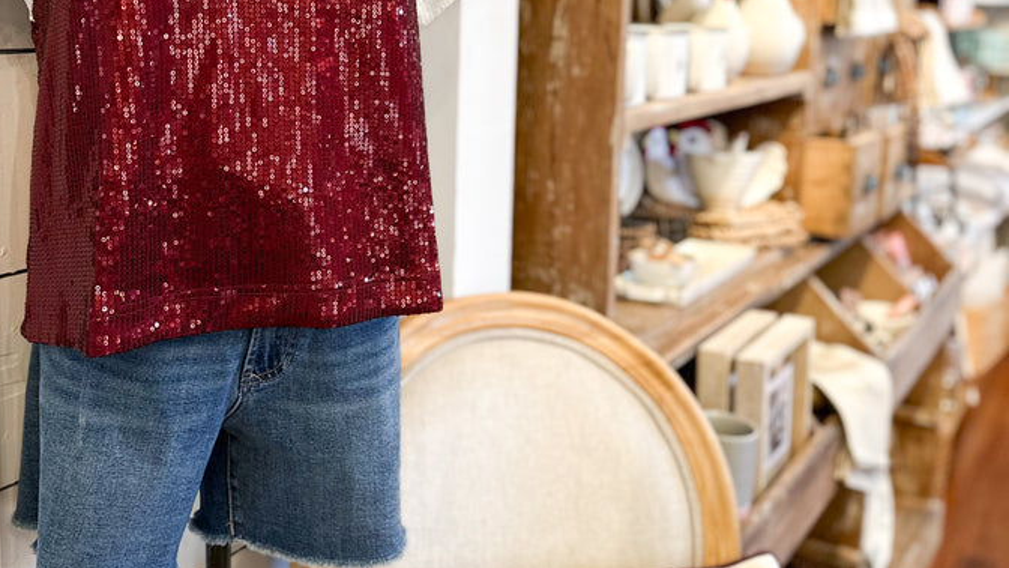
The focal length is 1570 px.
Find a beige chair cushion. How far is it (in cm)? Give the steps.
Pixel: (535, 469)
Edge pixels: (407, 447), (695, 495)
Size in pixels = √((695 - 407)² + (495 - 447)²) = 292 px
Actual size ≈ 31.8 cm
Distance from the camera = focal length × actual size / size in pixels = 1570 × 31.8 / 292 = 171.0 cm
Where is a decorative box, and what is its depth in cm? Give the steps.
Pixel: (762, 382)
Edge pixels: (751, 308), (774, 477)
Size in pixels = √((774 - 751)² + (477 - 308)²) = 171 px
Actual size ≈ 24.5 cm
Distance from the camera = focal length × actual size / size in pixels = 1570 × 24.5 / 171 = 224.9 cm
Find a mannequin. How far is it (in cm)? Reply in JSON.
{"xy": [197, 68], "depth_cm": 123.6}
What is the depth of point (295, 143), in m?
1.264
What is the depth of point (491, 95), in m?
1.817
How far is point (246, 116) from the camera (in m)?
1.250
